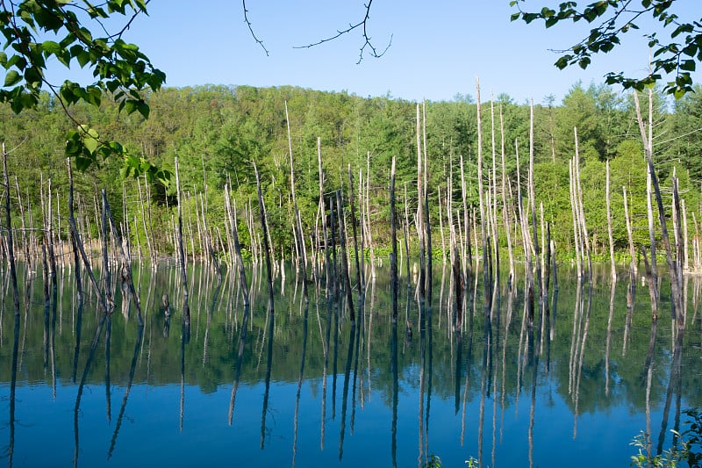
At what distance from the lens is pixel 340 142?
5778cm

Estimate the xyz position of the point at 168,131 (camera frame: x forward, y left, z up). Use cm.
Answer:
(6078, 1916, 1080)

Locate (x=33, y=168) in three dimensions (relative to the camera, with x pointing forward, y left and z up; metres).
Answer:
(43.25, 23.75, 4.93)

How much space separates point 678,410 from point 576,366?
273cm

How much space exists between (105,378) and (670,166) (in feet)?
117

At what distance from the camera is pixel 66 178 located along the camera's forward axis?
4162cm

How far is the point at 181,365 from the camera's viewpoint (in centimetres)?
1187

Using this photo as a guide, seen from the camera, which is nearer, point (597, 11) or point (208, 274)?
point (597, 11)

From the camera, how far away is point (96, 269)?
31500 millimetres

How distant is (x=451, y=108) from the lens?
56.6 meters

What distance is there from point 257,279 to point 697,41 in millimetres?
25712

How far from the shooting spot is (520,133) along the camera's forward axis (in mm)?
42344

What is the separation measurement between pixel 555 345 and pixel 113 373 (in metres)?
9.48

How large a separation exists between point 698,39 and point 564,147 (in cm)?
4119

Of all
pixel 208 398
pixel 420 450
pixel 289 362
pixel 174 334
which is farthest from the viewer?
pixel 174 334

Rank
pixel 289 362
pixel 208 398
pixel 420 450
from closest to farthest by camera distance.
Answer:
pixel 420 450 < pixel 208 398 < pixel 289 362

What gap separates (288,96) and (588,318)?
6544 cm

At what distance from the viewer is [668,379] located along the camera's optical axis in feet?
34.2

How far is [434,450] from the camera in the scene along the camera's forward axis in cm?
767

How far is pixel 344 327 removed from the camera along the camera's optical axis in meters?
15.7

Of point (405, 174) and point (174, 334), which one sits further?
point (405, 174)

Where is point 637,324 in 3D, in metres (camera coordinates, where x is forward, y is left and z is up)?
(15.27, -7.58, -2.39)

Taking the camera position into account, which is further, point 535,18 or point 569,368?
point 569,368
